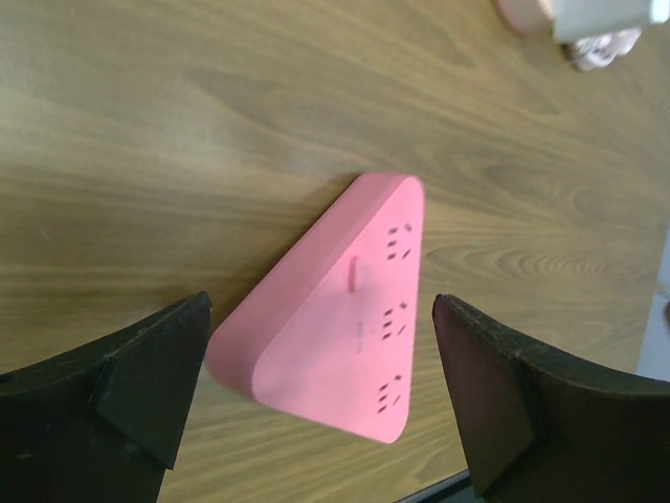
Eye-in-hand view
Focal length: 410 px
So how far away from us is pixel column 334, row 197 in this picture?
about 21.9 centimeters
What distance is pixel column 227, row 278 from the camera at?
about 18.9 centimeters
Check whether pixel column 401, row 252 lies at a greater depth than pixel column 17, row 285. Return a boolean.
true
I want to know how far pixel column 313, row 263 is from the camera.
about 17.6 centimeters
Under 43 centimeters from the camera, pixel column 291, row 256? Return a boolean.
true
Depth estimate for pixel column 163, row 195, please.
about 16.5 centimeters
